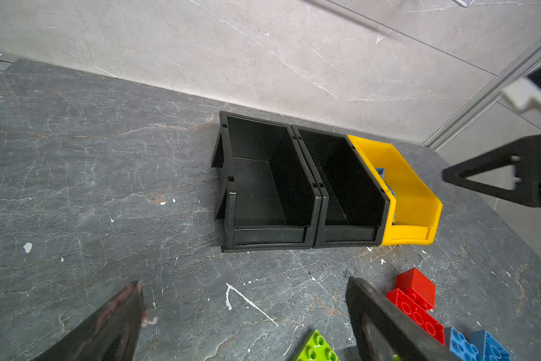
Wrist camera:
If I put my fingers on the right side of the blue lego seen at (493,355), from the camera's view, are they between the blue lego seen at (493,355) and the green brick seen at (317,359)?
no
Which way, left or right, would the blue lego seen at (493,355) travel in the picture if someone kicked it straight away from the green brick seen at (317,359)?
right
